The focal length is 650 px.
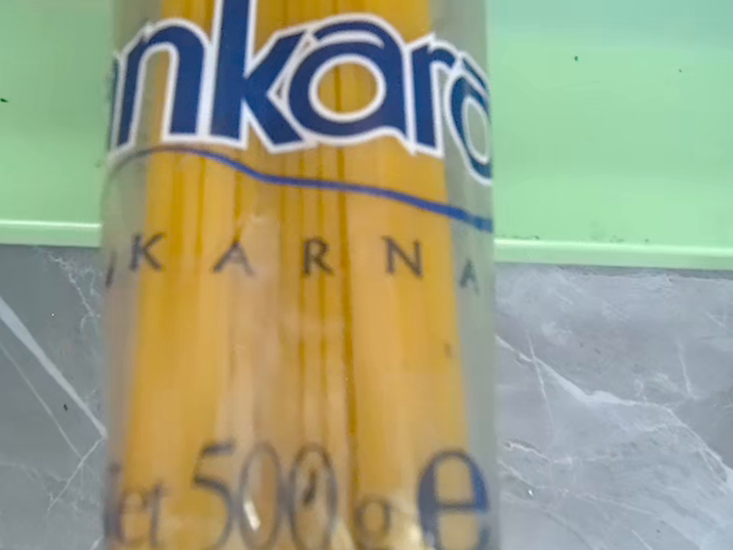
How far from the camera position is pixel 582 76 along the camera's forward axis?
0.195 meters

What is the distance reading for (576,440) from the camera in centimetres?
29.1

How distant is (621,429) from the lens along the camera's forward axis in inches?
11.71

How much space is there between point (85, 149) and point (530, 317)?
0.704 ft

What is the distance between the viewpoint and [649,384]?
12.12 inches

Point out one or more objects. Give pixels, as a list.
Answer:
- ankara bag (300, 187)

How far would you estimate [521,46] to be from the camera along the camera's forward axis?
195 millimetres

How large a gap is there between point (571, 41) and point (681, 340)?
0.557ft

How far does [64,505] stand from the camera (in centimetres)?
23.9

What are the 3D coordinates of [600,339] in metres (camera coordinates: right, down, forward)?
(0.102, 0.023, 0.312)

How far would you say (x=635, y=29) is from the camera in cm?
20.8

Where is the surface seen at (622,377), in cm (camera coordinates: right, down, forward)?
(10.9, 3.8, 30.7)

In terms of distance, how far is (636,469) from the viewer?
29.3 centimetres

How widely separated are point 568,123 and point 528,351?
0.134 metres

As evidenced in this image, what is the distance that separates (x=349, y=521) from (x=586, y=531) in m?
0.241
